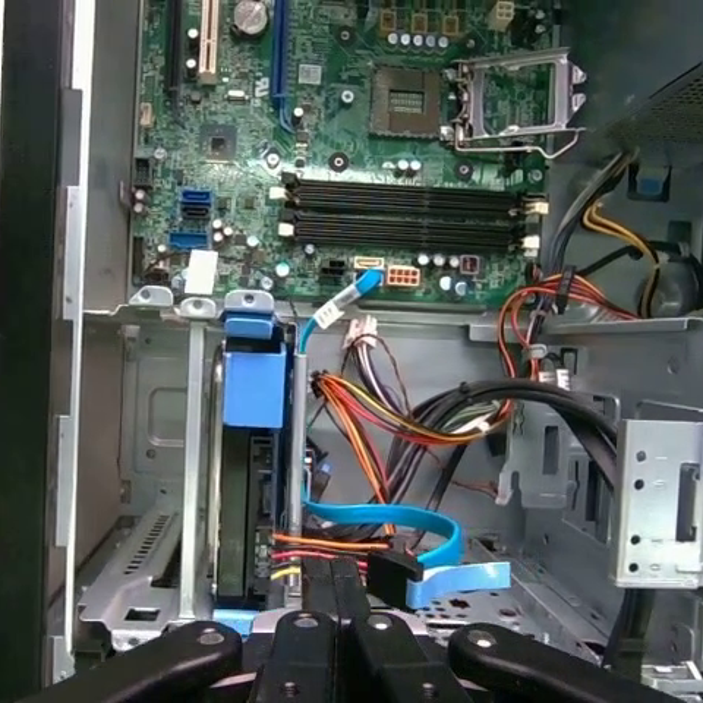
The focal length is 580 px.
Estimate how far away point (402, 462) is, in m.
0.305
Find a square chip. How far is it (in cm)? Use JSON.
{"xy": [407, 94], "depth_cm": 34.5}
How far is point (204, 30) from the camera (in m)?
0.326
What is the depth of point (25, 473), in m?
0.189
